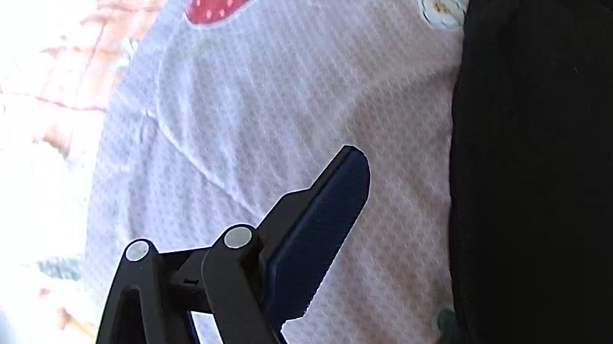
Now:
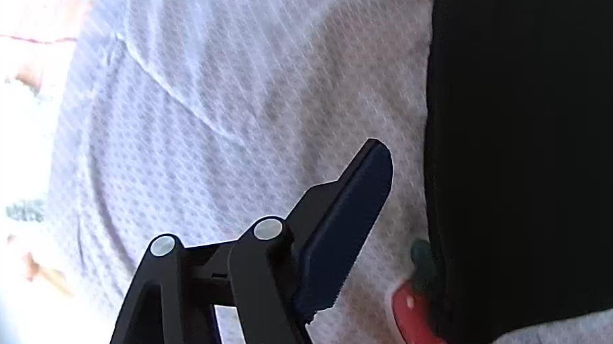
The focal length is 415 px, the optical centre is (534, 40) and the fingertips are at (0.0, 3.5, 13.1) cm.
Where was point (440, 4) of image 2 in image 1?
[458, 93]
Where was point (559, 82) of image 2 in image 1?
[570, 166]
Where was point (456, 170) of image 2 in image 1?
[478, 252]
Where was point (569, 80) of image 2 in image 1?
[579, 163]
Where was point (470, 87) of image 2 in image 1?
[489, 176]
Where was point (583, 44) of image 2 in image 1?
[592, 127]
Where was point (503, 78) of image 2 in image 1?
[519, 166]
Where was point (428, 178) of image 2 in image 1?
[452, 257]
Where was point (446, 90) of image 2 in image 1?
[468, 177]
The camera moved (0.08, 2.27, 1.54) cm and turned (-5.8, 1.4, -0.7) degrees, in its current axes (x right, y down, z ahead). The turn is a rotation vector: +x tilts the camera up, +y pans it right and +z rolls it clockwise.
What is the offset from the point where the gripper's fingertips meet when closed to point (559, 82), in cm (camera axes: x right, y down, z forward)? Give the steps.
Match in image 1: (570, 166)
Lens distortion: too large to triangulate
Estimated depth: about 17.9 cm
Right of the camera = (x - centre x) * depth / focal length = (559 - 534) * 17.9 / 415 = 1.1 cm
Down from the camera = (y - centre y) * depth / focal length = (82 - 40) * 17.9 / 415 = 1.8 cm
From the fingertips = (right, down, depth) - fingertips = (1.1, 1.8, 17.9) - (0.0, 3.5, 13.1) = (1.1, -1.7, 4.8) cm
Between the fingers? no
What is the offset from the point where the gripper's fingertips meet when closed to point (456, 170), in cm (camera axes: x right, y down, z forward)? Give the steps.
Match in image 1: (478, 252)
Lens distortion: too large to triangulate
Estimated depth: about 14.1 cm
Right of the camera: about -2.8 cm
Down from the camera: about 4.7 cm
From the fingertips = (right, down, depth) - fingertips = (-2.8, 4.7, 14.1) - (0.0, 3.5, 13.1) = (-2.8, 1.2, 1.0) cm
Between the fingers? maybe
